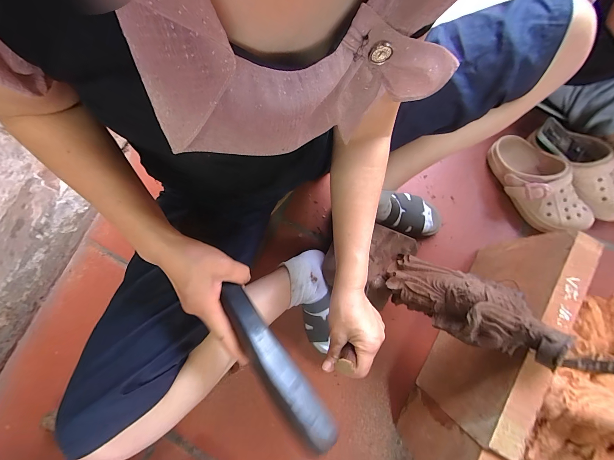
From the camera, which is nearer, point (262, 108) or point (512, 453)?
point (262, 108)

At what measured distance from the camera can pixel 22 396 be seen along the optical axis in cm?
60.0

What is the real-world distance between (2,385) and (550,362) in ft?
3.41

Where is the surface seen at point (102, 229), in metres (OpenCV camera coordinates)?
(-0.512, 0.000, 0.685)

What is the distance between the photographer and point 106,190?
275mm

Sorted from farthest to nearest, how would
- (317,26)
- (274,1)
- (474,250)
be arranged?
1. (474,250)
2. (317,26)
3. (274,1)

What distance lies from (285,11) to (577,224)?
690 mm

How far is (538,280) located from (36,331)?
1.03m

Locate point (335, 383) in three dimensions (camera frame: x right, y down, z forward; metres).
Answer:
(0.060, 0.320, 0.571)

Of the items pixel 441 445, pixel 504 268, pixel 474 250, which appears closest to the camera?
pixel 441 445

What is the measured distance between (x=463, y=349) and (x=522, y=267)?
0.17 m

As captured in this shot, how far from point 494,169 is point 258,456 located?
0.80 m

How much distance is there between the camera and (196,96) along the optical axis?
0.15 meters

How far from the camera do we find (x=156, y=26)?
0.406ft

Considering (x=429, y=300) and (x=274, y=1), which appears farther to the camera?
(x=429, y=300)

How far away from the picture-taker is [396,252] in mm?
503

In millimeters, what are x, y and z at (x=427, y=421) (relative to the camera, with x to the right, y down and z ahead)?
(199, 318, 454)

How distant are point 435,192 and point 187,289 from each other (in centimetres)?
57.9

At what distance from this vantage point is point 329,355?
0.37 m

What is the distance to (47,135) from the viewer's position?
25.4cm

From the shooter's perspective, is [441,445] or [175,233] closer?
[175,233]

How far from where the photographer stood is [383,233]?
0.49 m

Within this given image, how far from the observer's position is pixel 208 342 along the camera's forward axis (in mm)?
368
